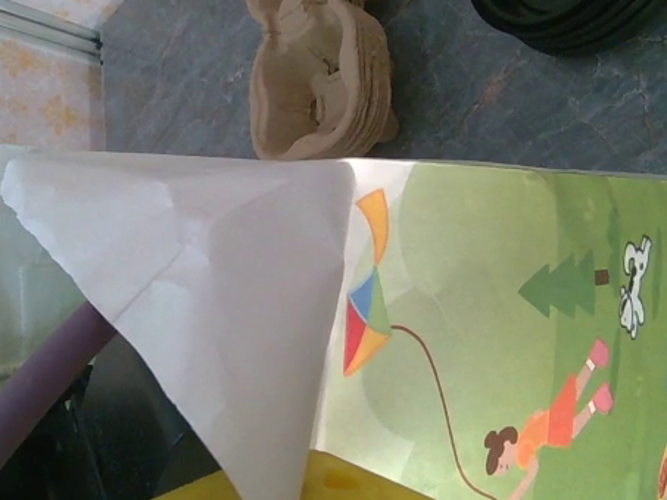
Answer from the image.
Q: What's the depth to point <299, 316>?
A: It's 8.5 centimeters away.
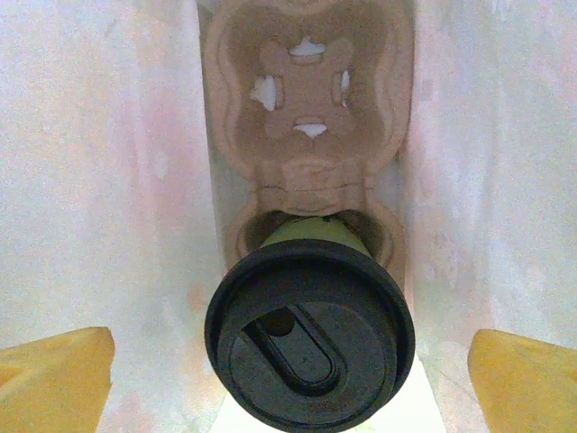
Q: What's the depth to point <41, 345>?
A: It's 8.0 centimeters away.
